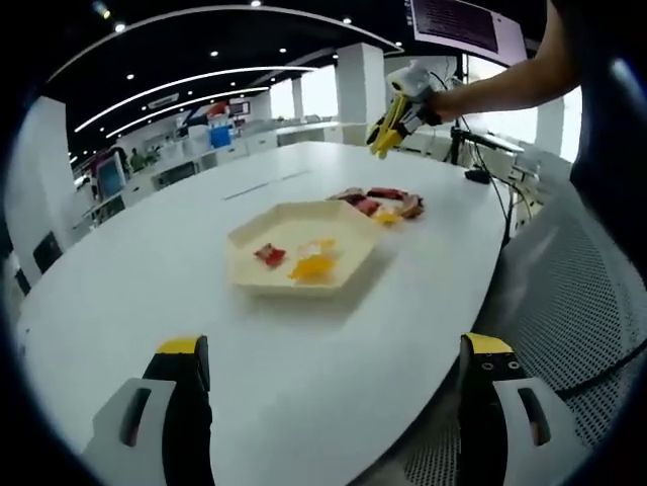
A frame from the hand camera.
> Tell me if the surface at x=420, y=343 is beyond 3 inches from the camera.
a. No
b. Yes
b
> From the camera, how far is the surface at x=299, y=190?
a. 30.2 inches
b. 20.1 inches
b
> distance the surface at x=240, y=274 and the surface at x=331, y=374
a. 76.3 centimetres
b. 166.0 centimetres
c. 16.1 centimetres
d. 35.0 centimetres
c
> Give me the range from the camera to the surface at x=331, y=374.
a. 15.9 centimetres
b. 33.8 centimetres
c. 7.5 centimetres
a
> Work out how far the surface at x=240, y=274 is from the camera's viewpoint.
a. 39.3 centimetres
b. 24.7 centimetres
b
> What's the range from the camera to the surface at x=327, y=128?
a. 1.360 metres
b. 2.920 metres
b
